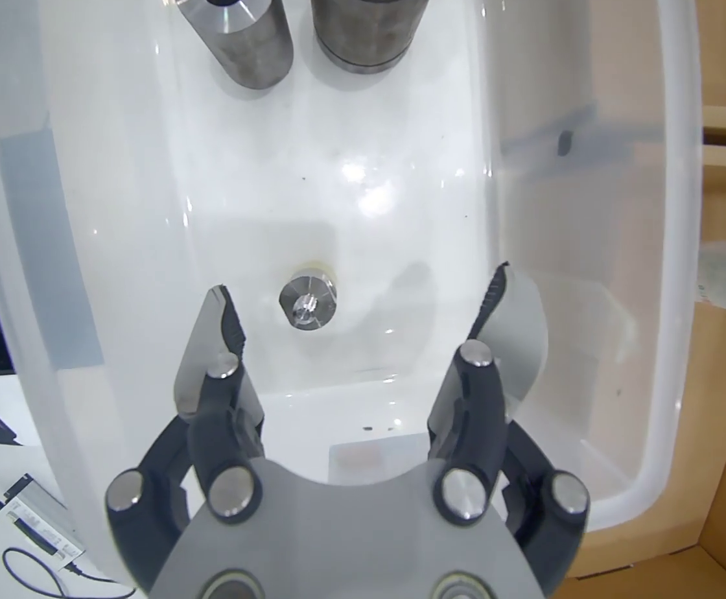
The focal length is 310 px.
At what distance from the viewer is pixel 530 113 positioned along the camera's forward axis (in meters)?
0.133

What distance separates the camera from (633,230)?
93 mm

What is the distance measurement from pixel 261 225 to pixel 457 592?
0.165 metres

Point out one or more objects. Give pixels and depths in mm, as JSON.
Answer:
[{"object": "bin wall", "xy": [663, 273], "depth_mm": 86}, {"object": "bore", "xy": [233, 13], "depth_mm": 101}, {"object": "dark banded cylinder", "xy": [371, 7], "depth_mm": 99}, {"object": "small steel stud", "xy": [305, 303], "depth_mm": 130}]

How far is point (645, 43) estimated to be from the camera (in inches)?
2.96

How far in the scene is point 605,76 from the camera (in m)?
0.091

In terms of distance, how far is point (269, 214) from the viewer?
16.8 cm

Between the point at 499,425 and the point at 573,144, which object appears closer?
the point at 499,425

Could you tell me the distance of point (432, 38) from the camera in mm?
151

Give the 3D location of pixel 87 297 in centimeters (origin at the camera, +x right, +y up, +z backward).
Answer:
(-15.8, 0.1, -16.9)

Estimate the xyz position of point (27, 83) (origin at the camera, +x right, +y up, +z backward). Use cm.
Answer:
(-17.7, 11.3, -13.8)

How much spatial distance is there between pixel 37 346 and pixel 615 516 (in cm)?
19.2

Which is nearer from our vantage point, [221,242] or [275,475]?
[275,475]

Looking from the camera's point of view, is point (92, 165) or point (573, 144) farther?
point (92, 165)

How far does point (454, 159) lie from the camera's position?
0.167m

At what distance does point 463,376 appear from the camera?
83 millimetres

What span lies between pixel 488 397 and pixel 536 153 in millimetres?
116

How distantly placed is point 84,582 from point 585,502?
5.452ft
